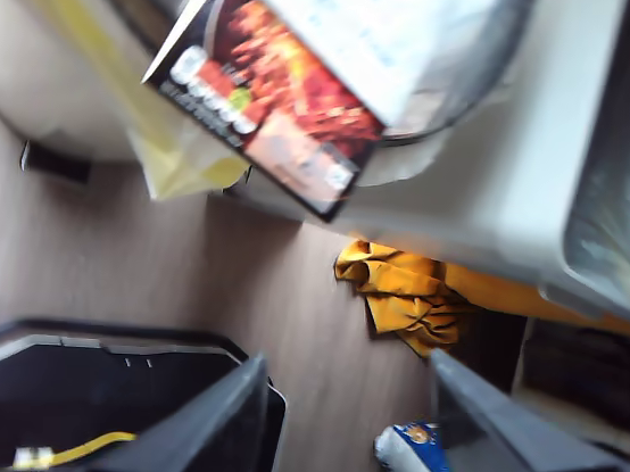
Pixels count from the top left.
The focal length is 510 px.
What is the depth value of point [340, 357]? Roughly 1.129 m.
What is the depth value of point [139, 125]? Roughly 0.249 m.
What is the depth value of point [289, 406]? Roughly 1.062 m.
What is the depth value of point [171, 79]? Roughly 0.182 m.
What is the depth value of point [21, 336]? Roughly 0.723 m.
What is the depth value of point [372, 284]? Roughly 1.129 m.
